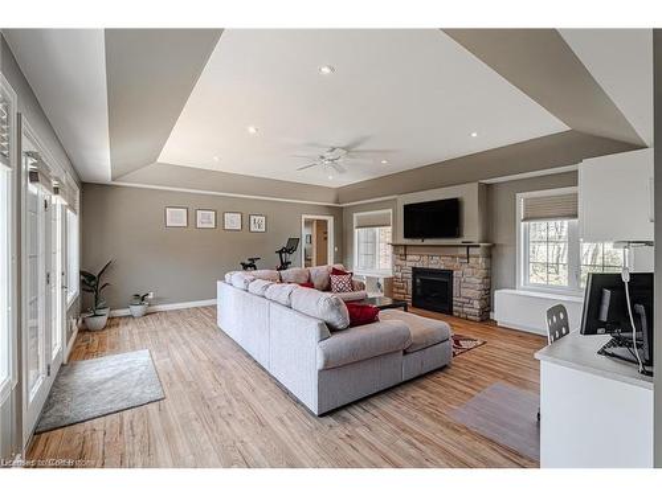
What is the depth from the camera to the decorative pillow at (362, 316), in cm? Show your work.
Opposite edges: (347, 311), (379, 311)
Physical span across the view ≈ 27.2 cm
Span in pixels = 379 − 347 = 32 px
Focal length ≈ 300 px
Distance = focal length × physical span / span in pixels = 300 × 27.2 / 32 = 255.0 cm
